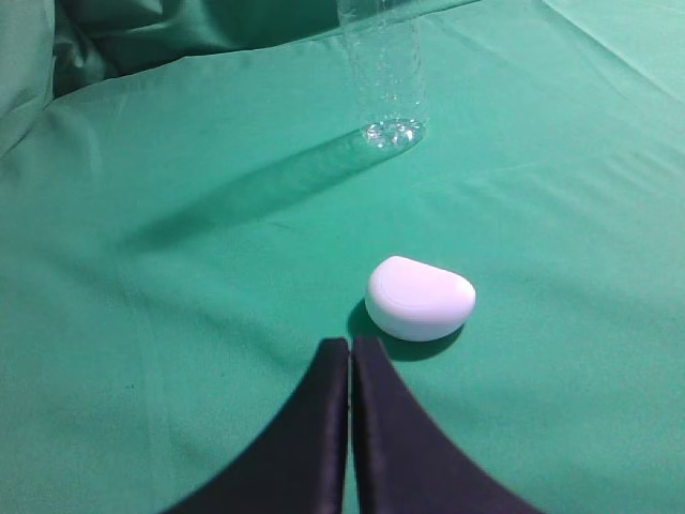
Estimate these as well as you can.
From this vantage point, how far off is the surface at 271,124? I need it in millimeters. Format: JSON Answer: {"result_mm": 494}
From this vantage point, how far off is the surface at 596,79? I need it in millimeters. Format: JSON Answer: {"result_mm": 440}
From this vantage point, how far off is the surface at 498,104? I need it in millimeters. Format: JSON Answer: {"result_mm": 442}
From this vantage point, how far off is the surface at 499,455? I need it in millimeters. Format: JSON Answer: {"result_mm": 238}
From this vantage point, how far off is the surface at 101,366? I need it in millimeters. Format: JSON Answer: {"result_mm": 327}
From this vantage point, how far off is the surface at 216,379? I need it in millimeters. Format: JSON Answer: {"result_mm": 300}
